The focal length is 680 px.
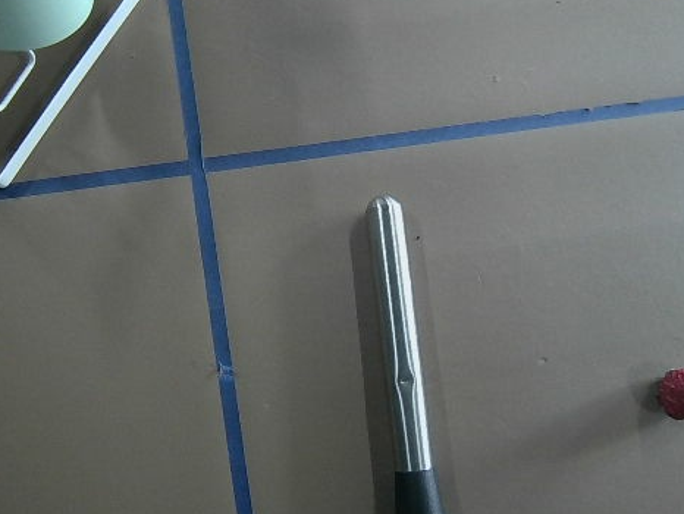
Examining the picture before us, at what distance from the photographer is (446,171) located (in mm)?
458

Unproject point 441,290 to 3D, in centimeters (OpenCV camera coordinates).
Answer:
(6.5, 2.2, 44.8)

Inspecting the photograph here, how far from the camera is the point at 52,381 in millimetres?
425

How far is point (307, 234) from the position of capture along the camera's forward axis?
447mm

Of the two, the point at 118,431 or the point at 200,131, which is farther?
the point at 200,131

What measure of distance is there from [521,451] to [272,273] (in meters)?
0.198

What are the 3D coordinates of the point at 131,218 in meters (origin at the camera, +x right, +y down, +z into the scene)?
(-0.135, -0.025, 0.442)

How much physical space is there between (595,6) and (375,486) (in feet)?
1.176

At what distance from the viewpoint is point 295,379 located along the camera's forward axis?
1.425 ft

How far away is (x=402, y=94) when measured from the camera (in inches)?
18.25

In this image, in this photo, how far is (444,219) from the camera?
0.454 metres

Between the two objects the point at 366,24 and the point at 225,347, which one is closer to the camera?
the point at 225,347

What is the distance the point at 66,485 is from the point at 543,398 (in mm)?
307

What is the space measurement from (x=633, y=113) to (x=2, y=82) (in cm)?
41.9

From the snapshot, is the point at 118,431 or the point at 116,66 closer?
the point at 118,431

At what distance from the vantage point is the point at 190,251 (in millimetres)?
441

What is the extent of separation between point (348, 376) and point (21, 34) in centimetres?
26.6

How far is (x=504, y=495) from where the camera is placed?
1.418ft

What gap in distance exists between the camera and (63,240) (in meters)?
0.437

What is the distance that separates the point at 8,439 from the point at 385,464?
23.5cm

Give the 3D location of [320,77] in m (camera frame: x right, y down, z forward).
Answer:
(-0.014, -0.120, 0.462)
